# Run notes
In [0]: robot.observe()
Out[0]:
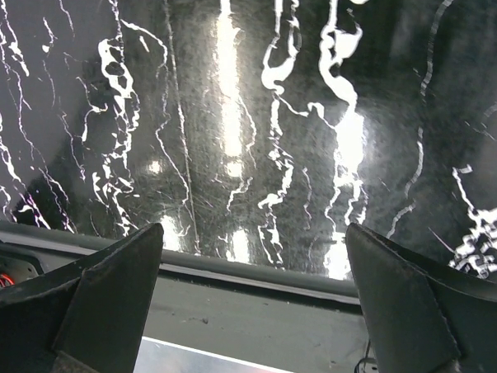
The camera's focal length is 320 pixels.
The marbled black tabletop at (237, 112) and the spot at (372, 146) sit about 10.1 cm from each other.
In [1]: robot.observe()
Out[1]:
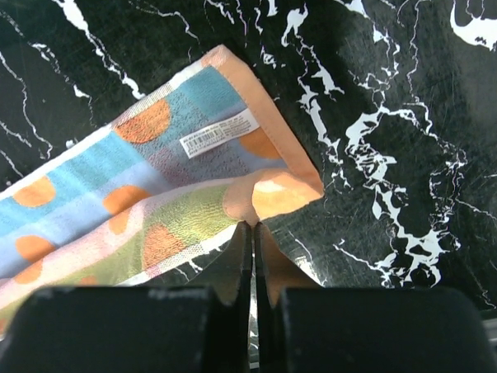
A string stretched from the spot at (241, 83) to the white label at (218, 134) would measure 3.9 cm.
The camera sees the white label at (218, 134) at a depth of 22.7 cm.
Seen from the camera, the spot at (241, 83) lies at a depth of 20.6 cm.
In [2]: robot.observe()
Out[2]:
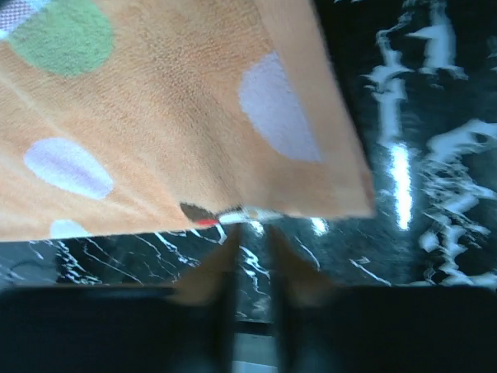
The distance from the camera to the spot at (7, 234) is 28.2 cm.
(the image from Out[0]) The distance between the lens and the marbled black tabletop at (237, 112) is 24.3 cm.
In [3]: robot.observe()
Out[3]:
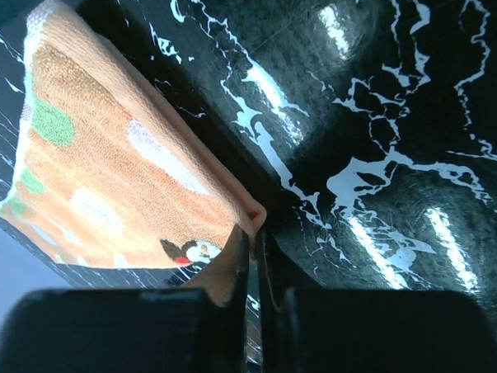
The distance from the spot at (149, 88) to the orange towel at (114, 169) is 6.4 cm.
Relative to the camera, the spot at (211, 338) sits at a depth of 4.3 cm.
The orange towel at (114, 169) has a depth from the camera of 16.6 cm.
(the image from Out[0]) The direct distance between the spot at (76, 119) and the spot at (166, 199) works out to 10.6 cm.
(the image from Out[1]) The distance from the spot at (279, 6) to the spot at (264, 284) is 16.2 cm.
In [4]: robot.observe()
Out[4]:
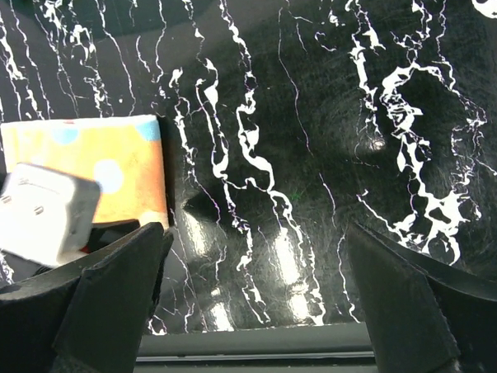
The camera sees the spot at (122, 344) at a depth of 10.6 cm.
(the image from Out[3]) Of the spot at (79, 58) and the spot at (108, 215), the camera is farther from the spot at (108, 215).
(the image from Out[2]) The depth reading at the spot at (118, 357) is 3.0 cm.
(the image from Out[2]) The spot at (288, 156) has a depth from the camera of 13.5 cm.
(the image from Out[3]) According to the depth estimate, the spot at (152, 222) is 19.1 cm from the camera.
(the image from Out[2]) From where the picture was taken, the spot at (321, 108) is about 11.8 cm away.
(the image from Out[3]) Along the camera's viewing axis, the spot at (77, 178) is 20.1 cm out.
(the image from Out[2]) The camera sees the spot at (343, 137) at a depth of 12.6 cm.
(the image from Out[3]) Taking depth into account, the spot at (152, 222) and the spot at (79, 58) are 10.0 cm apart.
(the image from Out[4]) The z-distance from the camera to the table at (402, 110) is 26.4 cm.
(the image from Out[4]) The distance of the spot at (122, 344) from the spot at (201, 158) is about 25.4 cm.
